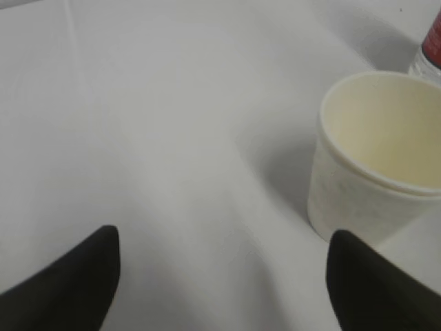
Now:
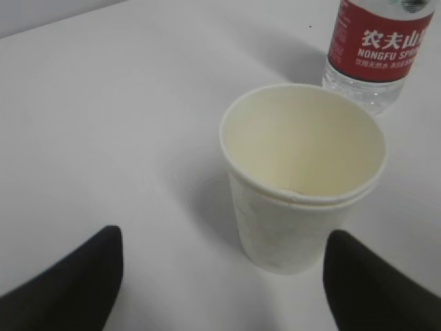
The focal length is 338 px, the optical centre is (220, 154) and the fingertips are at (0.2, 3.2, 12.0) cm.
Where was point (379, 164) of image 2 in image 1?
out of view
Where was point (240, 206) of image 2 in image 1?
[324, 181]
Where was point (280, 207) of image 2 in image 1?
[372, 190]
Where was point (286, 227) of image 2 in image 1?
[369, 207]
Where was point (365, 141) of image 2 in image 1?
out of view
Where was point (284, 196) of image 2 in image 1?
[383, 181]
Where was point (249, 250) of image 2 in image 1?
[314, 219]
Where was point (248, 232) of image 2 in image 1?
[321, 204]
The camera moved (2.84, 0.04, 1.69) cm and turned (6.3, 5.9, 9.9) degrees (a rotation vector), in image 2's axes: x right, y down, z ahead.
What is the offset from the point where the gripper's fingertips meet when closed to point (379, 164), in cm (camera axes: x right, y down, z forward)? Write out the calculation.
Match in image 1: out of view, so can't triangulate
Depth ≈ 14.0 cm
Right of the camera = (x − centre x) × depth / focal length = (379 − 220) × 14.0 / 338 = 6.6 cm
Down from the camera = (y − centre y) × depth / focal length = (164 − 154) × 14.0 / 338 = 0.4 cm
Offset = (right, down, depth) − fingertips = (6.6, 0.4, 14.0) − (0.2, 3.2, 12.0) = (6.4, -2.8, 2.0) cm
Would the fingertips close on that exact spot? no
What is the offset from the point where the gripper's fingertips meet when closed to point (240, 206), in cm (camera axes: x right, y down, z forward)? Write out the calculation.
Match in image 1: (324, 181)
Lens distortion: small
Corrected for the turn = (324, 181) rotated by (-6.3, -5.9, -9.9) degrees = (294, 202)
Parallax in x = 294 − 240 = 54 px
Pixels from centre = 294 − 220 = 74 px
Depth = (focal length × move right − pixels from centre × move ahead) / parallax = (338 × 2.84 − 74 × 1.69) / 54 = (959.92 − 125.06) / 54 = 834.86 / 54 = 15.5 cm
Right of the camera = (x − centre x) × depth / focal length = (240 − 220) × 15.5 / 338 = 0.9 cm
Down from the camera = (y − centre y) × depth / focal length = (206 − 154) × 15.5 / 338 = 2.4 cm
Offset = (right, down, depth) − fingertips = (0.9, 2.4, 15.5) − (0.2, 3.2, 12.0) = (0.7, -0.8, 3.5) cm
Would the fingertips close on that exact spot? no
